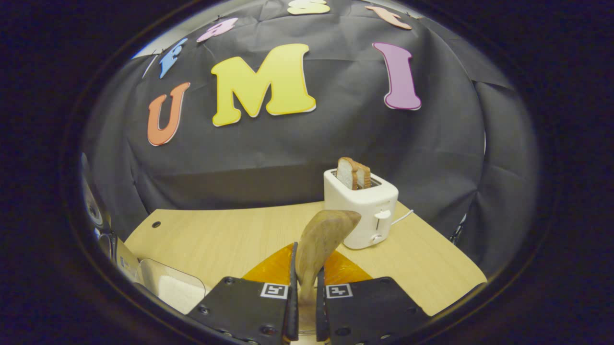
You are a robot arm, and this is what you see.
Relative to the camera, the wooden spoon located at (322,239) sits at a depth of 8.5 centimeters.
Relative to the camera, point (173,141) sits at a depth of 45.0 centimeters.
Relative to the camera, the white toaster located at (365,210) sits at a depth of 27.5 centimeters.
